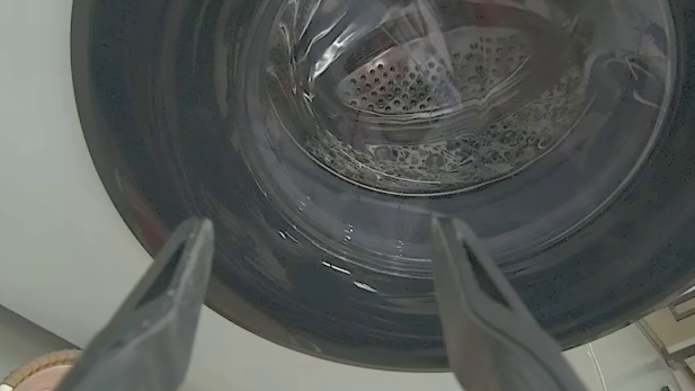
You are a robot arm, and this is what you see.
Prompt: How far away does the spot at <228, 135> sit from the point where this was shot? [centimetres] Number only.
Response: 39.5

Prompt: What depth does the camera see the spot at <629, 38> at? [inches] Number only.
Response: 14.7

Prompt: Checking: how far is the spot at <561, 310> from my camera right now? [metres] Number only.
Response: 0.474

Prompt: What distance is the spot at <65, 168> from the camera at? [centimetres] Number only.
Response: 40.7

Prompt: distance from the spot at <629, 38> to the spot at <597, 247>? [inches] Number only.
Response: 6.5

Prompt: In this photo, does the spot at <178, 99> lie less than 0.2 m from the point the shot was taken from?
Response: no

